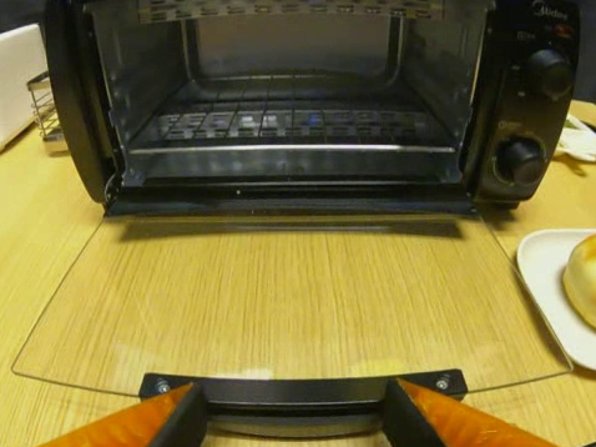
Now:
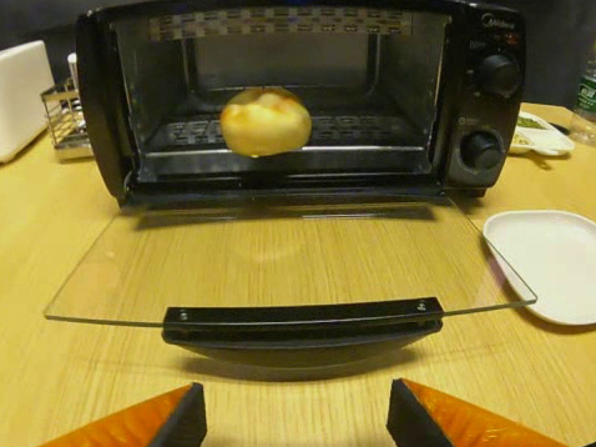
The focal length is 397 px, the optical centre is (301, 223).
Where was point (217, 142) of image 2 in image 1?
[217, 138]
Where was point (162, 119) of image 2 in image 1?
[154, 111]
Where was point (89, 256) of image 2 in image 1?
[69, 275]
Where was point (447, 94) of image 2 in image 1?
[485, 92]
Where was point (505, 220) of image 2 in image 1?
[542, 240]
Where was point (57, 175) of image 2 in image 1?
[47, 169]
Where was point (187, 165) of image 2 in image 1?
[181, 165]
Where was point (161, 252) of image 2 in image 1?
[147, 270]
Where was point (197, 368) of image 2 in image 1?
hidden
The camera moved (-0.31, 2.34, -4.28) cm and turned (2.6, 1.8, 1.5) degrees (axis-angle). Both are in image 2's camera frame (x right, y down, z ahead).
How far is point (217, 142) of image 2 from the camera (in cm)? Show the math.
Same point in image 1: (217, 138)
Lens distortion: too large to triangulate
Estimated depth: about 32.4 cm
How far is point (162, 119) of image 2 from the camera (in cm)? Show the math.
Same point in image 1: (154, 111)
Lens distortion: too large to triangulate
Estimated depth: about 34.8 cm
